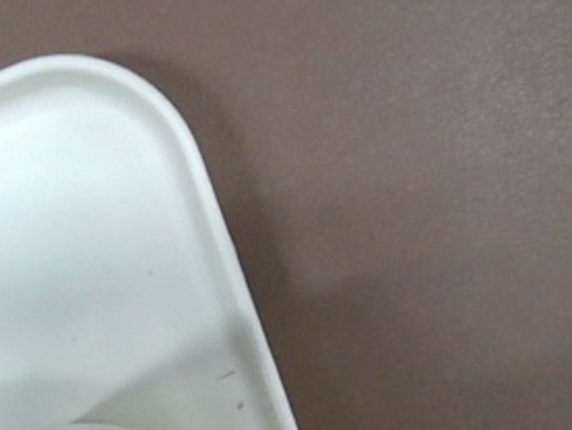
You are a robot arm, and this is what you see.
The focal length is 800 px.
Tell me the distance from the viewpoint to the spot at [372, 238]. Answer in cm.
It's about 19.3 cm away.
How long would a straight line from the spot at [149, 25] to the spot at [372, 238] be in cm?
About 7.4 cm apart.
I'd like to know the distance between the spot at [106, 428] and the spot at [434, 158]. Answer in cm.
It's about 10.3 cm.
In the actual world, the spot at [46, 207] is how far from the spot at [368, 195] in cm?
Somewhere around 7.9 cm.
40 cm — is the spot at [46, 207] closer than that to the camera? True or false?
True.
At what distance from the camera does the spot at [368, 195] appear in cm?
About 19.3 cm.
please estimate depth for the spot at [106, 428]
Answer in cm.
19.1 cm, roughly.
